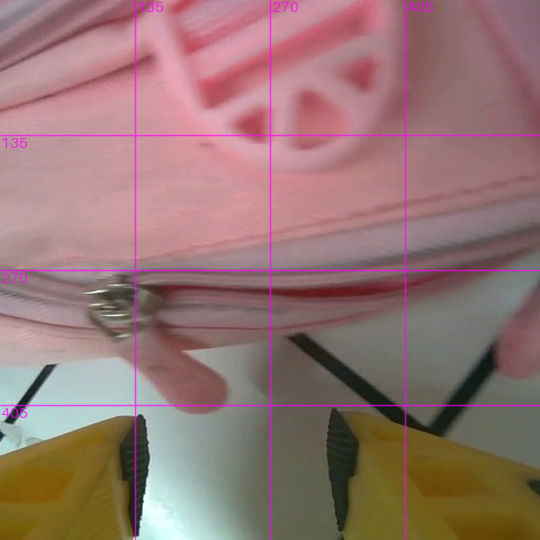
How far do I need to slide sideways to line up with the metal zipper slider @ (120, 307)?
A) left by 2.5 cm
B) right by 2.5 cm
A

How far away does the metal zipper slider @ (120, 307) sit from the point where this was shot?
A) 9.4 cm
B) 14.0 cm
A

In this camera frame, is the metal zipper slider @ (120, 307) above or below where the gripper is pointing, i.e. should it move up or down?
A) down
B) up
B

